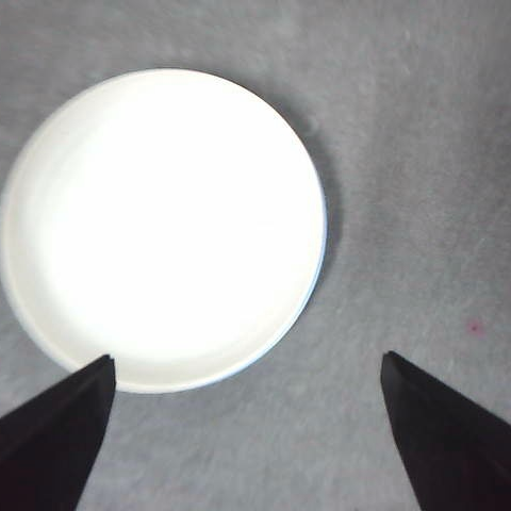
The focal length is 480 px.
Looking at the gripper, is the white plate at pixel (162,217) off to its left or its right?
Left

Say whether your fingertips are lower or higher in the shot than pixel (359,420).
Higher

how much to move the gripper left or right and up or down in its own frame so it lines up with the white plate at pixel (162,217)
Left: 2.3 inches / down: 0.9 inches

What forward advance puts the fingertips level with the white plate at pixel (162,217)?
8.4 inches

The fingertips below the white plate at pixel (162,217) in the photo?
Yes

